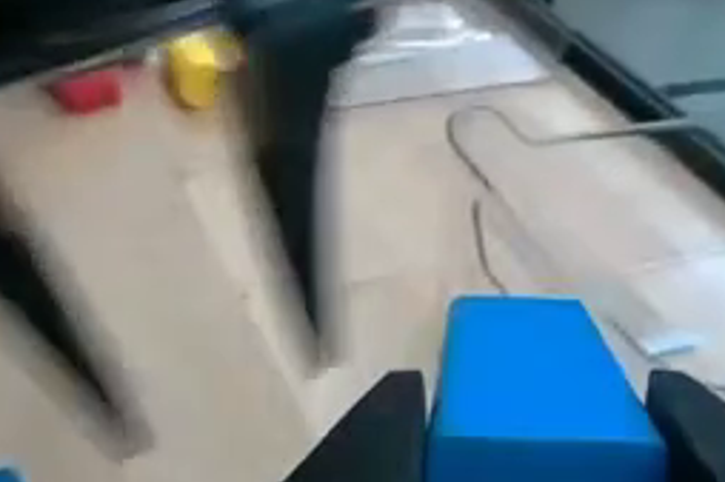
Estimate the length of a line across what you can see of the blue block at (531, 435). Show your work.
Real size ≈ 2.2 cm
Edge pixels: (432, 432), (660, 440)
Size in the image = sqrt((660 - 432)^2 + (440 - 432)^2) = 228 px
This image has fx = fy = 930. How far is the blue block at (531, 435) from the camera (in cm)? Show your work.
Distance = focal length * real size / size in the image = 930 * 2.2 / 228 = 9.0 cm
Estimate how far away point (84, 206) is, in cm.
45.1
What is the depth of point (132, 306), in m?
0.402
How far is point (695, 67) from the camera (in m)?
2.919
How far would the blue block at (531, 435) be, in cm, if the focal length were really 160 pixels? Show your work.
Distance = focal length * real size / size in the image = 160 * 2.2 / 228 = 1.5 cm
